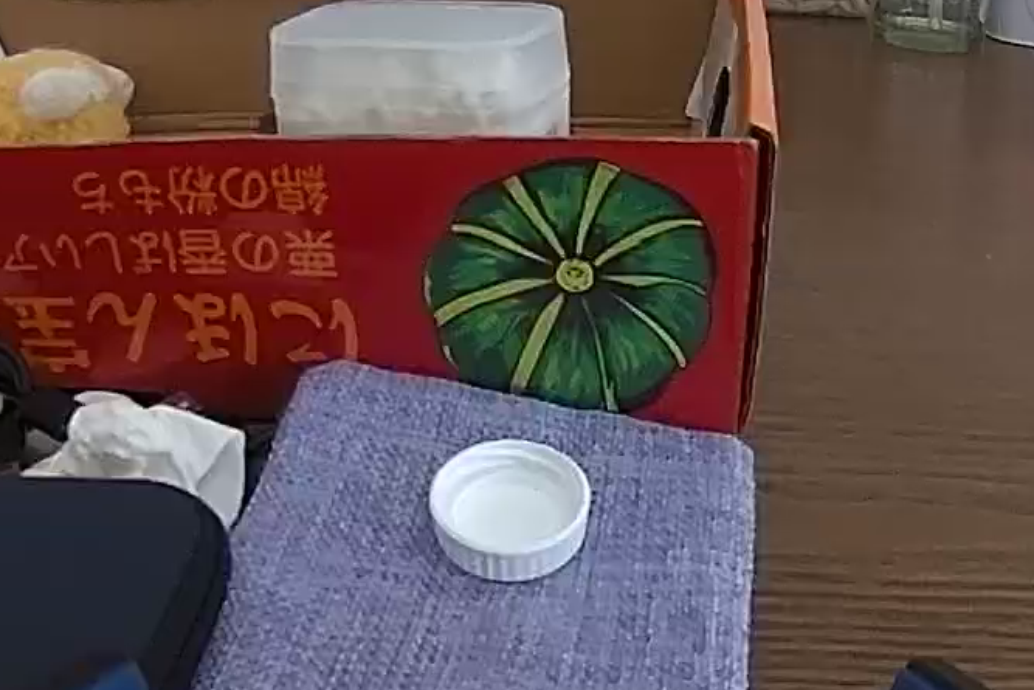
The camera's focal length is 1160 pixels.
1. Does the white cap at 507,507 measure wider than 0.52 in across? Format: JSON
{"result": true}
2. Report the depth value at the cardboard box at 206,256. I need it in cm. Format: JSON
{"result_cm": 23.9}
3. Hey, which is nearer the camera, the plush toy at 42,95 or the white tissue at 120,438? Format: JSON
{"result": "white tissue"}
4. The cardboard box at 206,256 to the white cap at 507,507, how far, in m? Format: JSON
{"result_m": 0.085}
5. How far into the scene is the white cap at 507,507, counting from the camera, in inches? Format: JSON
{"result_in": 8.5}
